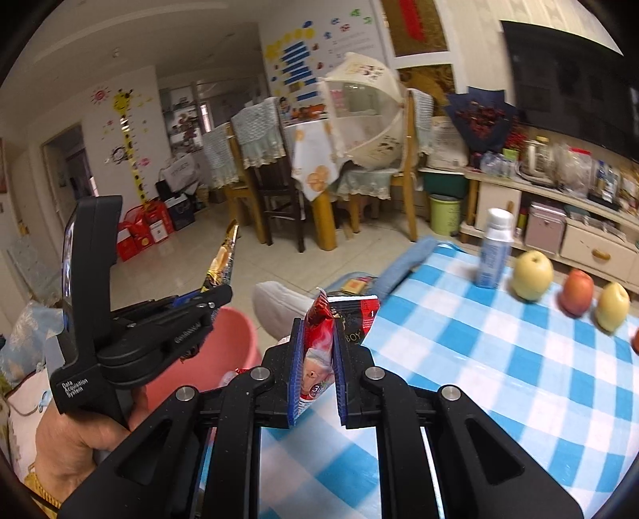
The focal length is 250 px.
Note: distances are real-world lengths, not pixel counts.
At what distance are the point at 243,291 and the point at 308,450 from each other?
3.875 ft

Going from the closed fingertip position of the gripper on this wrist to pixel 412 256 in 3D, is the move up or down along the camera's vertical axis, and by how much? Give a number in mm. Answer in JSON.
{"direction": "up", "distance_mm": 51}

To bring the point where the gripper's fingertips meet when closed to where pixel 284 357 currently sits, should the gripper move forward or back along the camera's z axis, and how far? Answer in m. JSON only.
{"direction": "back", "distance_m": 0.039}

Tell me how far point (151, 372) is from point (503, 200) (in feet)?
4.80

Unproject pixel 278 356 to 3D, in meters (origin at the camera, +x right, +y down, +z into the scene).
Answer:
(-0.017, 0.036, 0.092)

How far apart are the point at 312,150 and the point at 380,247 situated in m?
0.70

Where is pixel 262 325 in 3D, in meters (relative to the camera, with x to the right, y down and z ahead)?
(-0.128, 0.131, 0.510)

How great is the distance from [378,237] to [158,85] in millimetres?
3951

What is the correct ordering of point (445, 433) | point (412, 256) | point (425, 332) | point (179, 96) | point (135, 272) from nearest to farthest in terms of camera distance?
point (445, 433), point (425, 332), point (412, 256), point (135, 272), point (179, 96)

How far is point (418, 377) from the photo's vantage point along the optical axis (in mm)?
260

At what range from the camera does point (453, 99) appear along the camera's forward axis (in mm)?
1058

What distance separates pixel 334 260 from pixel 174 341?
1328 mm

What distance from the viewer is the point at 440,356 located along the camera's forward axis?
0.912ft

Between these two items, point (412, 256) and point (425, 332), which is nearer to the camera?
point (425, 332)

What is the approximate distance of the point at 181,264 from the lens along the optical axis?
177.8cm

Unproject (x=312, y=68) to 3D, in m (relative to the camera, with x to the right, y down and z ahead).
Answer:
(-0.083, -1.817, 1.756)

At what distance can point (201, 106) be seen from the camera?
3.32m

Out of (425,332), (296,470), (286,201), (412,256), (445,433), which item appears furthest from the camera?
(286,201)

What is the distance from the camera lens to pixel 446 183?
1304mm

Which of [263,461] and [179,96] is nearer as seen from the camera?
[263,461]

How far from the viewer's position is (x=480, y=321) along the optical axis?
1.015ft

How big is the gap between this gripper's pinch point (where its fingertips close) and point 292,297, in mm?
289

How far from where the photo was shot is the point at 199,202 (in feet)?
10.18

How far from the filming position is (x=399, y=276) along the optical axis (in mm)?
436

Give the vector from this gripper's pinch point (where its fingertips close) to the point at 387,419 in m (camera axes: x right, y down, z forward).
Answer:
(0.018, 0.008, -0.070)

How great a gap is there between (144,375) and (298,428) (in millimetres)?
194

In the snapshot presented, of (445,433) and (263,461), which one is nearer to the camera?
(445,433)
